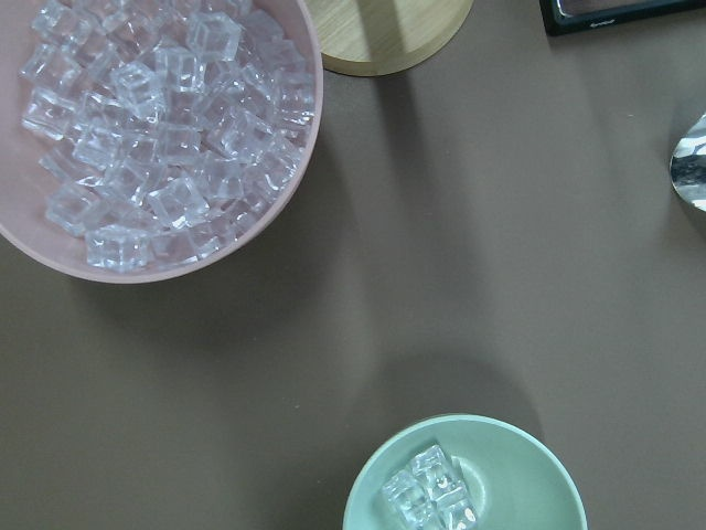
### Which is nearer to us in this shot, the spot at column 389, row 236 or the spot at column 87, row 266?
The spot at column 87, row 266

### Can you tell me whether the spot at column 526, row 38 or the spot at column 236, row 46 is closer to the camera?
The spot at column 236, row 46

### When you look at this picture and think about how far things are from the camera, which would you say is nearer, the spot at column 241, row 239 or the spot at column 504, row 45?
The spot at column 241, row 239

